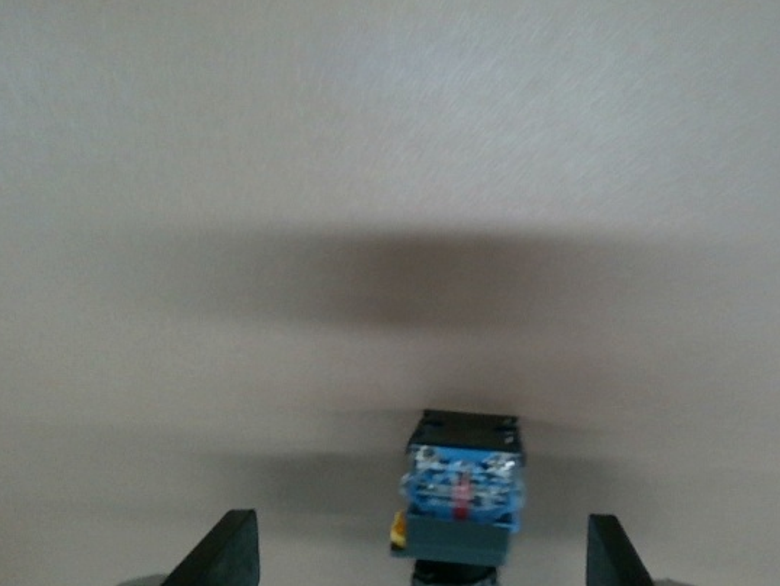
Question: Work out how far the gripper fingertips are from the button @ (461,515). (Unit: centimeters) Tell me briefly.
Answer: The button @ (461,515) is located 1.1 centimeters from the end effector's fingertips.

